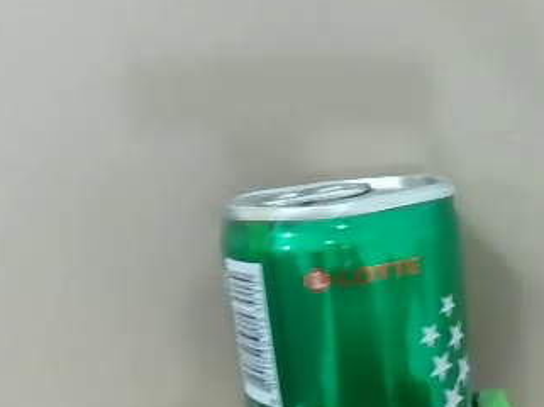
Between point <399, 358> and the green can at <355, 392>, what's the distance? Report lengths in cm. Digits only.
Answer: 1.0
Compare the green can at <355, 392> with point <507, 370>: which one is closer to the camera?
Answer: green can at <355, 392>
Range to point <134, 161>? Report lengths in cm. Digits only.
Answer: 16.0
In terms of depth, which comes first from the camera: point <61, 350> or point <277, 350>?
Answer: point <277, 350>
Tell me how much more distant point <99, 251> is than point <399, 358>. Report lengths in cm. Digits only.
Answer: 6.2
